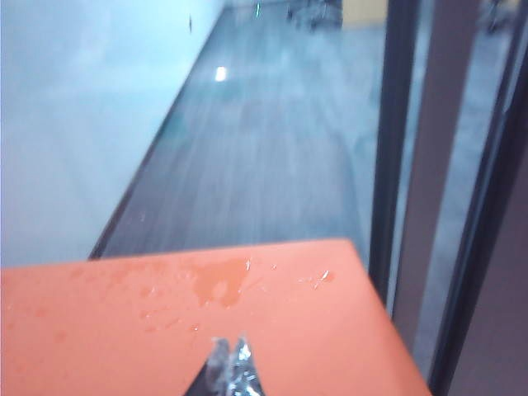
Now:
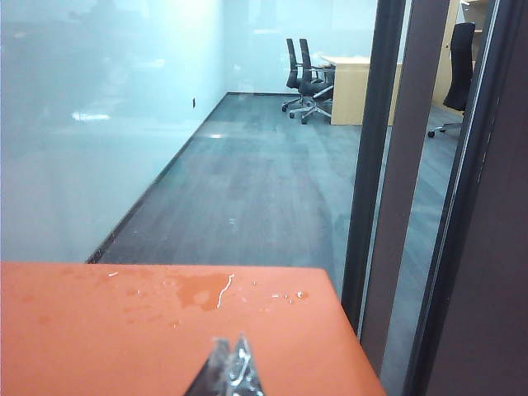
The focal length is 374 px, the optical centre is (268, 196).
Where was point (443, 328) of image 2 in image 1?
[481, 283]
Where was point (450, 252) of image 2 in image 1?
[490, 208]
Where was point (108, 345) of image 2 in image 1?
[128, 361]
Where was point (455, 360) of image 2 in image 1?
[495, 313]
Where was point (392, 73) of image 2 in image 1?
[416, 0]
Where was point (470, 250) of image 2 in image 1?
[515, 205]
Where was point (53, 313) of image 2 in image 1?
[68, 327]
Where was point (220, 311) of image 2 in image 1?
[241, 306]
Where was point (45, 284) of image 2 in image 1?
[57, 291]
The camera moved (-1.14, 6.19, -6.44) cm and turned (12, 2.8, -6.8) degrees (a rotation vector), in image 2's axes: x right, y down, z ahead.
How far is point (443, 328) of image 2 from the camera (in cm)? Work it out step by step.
Same point in image 1: (481, 283)
Lens distortion: small
Without the rotation = (481, 283) rotated by (-12, -2.8, 6.8) degrees = (456, 393)
Shift in y = 393 − 328 = 65 px
Pixels from centre = 393 − 196 = 197 px
Depth = (focal length × move down − pixels from centre × move ahead) / shift = (374 × 6.19 − 197 × (-6.44)) / 65 = (2315.06 − (-1268.68)) / 65 = 3583.74 / 65 = 55.1 cm
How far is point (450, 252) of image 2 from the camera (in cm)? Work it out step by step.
Same point in image 1: (490, 208)
Lens distortion: small
Without the rotation = (490, 208) rotated by (-12, -2.8, 6.8) degrees = (466, 312)
Shift in y = 312 − 252 = 60 px
Pixels from centre = 312 − 196 = 116 px
Depth = (focal length × move down − pixels from centre × move ahead) / shift = (374 × 6.19 − 116 × (-6.44)) / 60 = (2315.06 − (-747.04)) / 60 = 3062.1 / 60 = 51.0 cm
